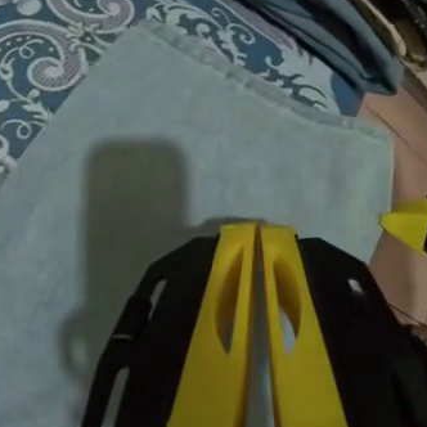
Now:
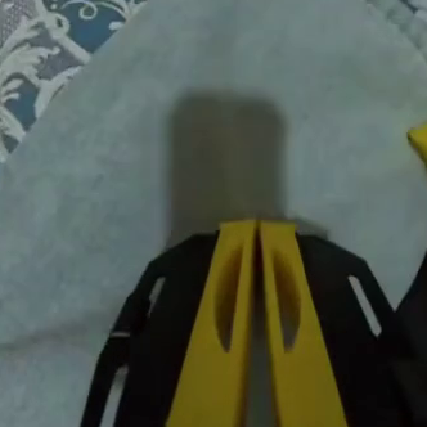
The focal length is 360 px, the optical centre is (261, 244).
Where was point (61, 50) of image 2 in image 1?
[4, 169]
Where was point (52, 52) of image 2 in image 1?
out of view
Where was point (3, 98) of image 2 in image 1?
out of view
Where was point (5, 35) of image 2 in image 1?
out of view
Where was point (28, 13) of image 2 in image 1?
out of view
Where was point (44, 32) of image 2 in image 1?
out of view
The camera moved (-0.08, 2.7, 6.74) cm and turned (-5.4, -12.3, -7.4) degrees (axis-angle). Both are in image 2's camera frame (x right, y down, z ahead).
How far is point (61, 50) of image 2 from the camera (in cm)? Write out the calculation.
In image 1: (4, 169)
Lens distortion: too large to triangulate
Depth by eye ≈ 20.7 cm
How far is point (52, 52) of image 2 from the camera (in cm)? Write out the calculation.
In image 1: out of view, so can't triangulate
Depth by eye ≈ 20.5 cm
